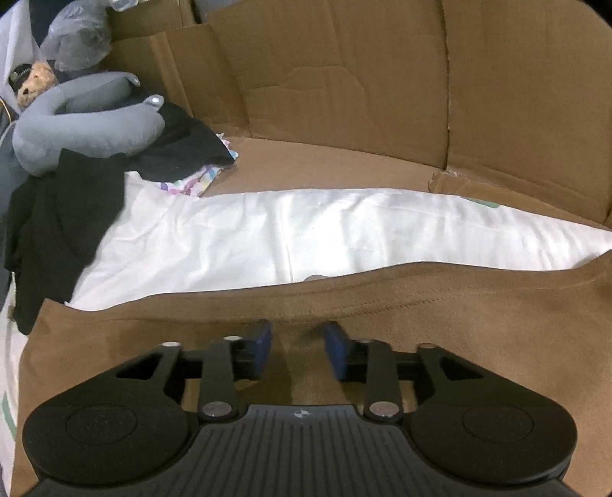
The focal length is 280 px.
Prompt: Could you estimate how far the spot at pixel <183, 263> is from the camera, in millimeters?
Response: 241

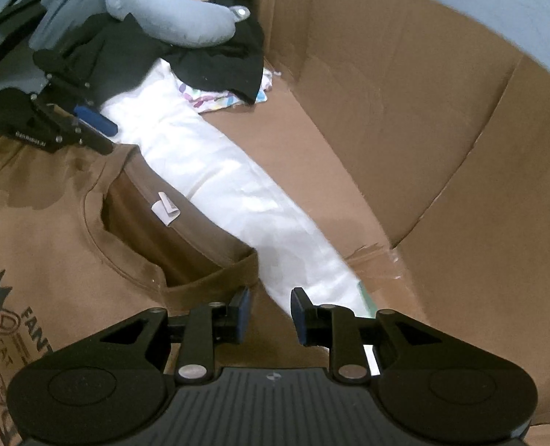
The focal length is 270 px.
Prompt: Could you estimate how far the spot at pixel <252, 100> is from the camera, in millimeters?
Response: 366

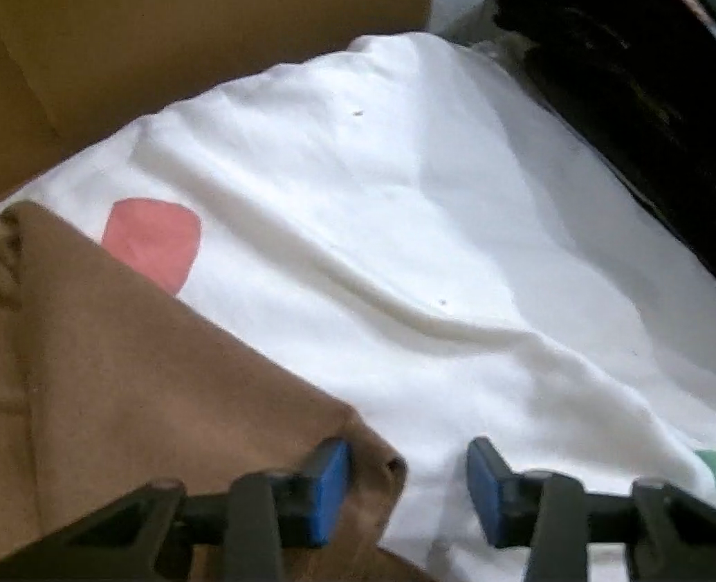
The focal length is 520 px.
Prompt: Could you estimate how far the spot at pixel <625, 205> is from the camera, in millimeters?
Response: 194

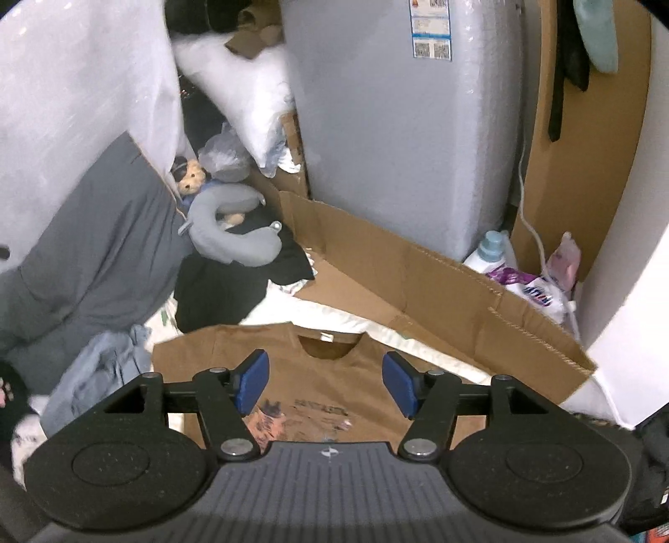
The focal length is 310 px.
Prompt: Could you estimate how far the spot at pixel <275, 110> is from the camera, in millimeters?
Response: 651

